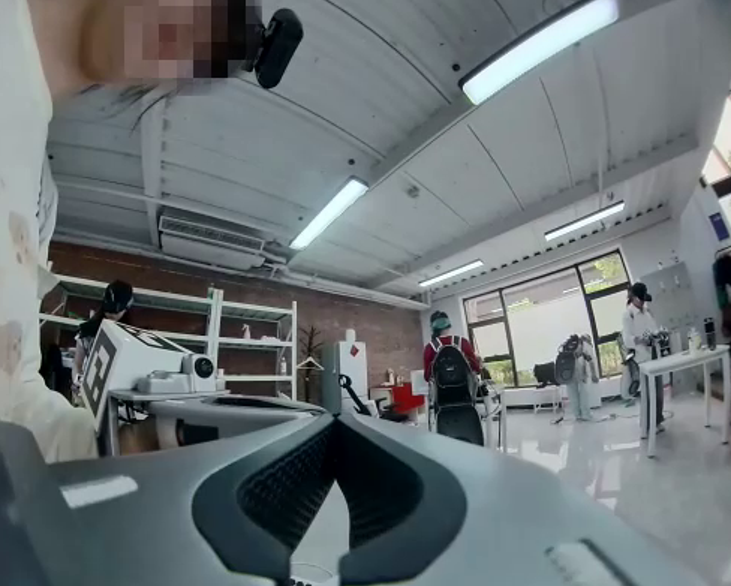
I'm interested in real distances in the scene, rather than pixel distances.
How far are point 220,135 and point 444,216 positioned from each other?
2686 mm

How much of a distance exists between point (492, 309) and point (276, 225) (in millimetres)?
4718

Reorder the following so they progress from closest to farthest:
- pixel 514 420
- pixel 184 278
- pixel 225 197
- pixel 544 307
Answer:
1. pixel 225 197
2. pixel 184 278
3. pixel 514 420
4. pixel 544 307

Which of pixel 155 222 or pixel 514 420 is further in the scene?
pixel 514 420

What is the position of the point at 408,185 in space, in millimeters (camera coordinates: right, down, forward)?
(474, -1170, 2347)

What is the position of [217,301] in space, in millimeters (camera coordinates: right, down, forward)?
(-1684, 89, 2279)

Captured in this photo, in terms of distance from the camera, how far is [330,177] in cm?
215.6

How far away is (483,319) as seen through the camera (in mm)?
4964

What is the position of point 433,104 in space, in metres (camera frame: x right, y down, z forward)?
(0.559, -1.477, 1.480)

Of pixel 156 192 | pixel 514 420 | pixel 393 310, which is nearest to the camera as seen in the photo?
pixel 156 192

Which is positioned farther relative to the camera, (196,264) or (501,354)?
(501,354)

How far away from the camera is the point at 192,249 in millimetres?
2415

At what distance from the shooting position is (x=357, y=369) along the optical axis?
3.466 meters

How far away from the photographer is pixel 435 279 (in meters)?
4.018

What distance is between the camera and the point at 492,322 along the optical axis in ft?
15.733

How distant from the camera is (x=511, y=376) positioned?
423.5 cm

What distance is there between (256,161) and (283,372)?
2420 millimetres

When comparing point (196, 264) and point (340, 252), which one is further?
point (340, 252)

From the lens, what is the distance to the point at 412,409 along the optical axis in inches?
161.70

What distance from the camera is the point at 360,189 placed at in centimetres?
186.0

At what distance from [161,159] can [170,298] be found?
143.4 centimetres

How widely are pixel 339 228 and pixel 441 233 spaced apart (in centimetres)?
151.4

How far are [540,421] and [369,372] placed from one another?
3.185 metres
